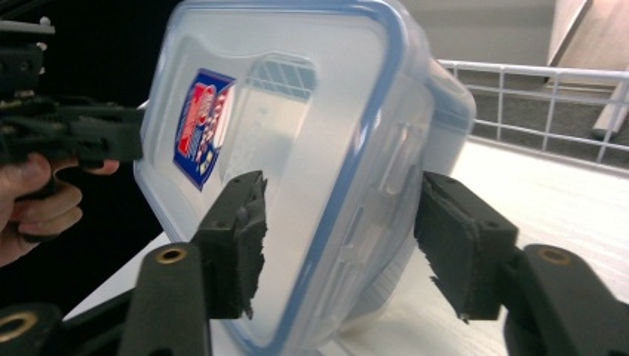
the surface at 505,37 depth (from camera): 140 centimeters.
depth of the surface at 499,33: 140 centimeters.
spatial distance the surface at 190,313 to the surface at 570,39: 208 centimeters.
camera range to the surface at 438,215: 8 centimeters.
the surface at 190,313 distance from viewpoint: 5 centimeters.
